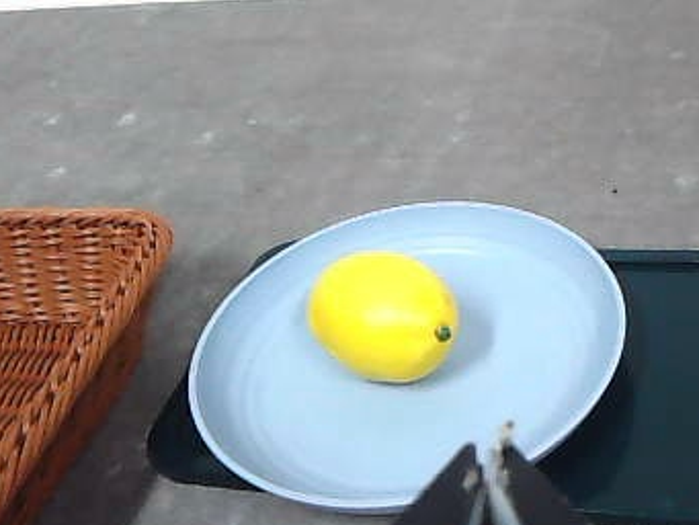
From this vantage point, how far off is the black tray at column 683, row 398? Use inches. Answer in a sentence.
The black tray at column 683, row 398 sits 14.9in from the camera.
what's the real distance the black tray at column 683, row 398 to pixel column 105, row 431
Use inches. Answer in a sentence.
Going straight from the black tray at column 683, row 398 to pixel column 105, row 431 covers 10.5in.
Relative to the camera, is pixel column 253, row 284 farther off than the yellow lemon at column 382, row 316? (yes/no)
yes
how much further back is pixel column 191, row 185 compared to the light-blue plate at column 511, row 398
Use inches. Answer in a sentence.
The extra depth of pixel column 191, row 185 over the light-blue plate at column 511, row 398 is 8.4in.
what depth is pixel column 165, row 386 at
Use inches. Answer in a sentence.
Measured from the camera, pixel column 165, row 386 is 18.5in away.
